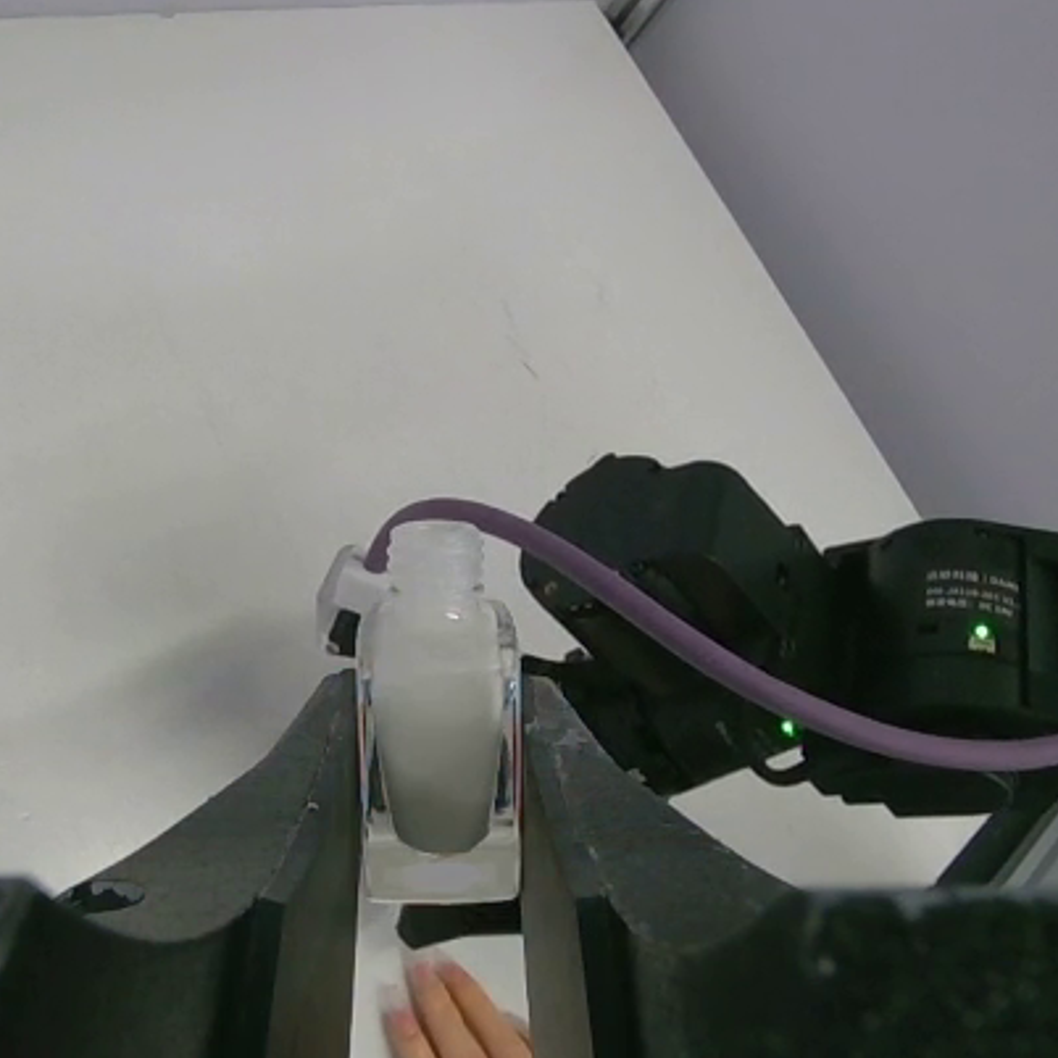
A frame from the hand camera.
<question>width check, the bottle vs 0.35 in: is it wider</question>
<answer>Yes</answer>
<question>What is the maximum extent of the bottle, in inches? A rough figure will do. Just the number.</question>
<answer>2</answer>
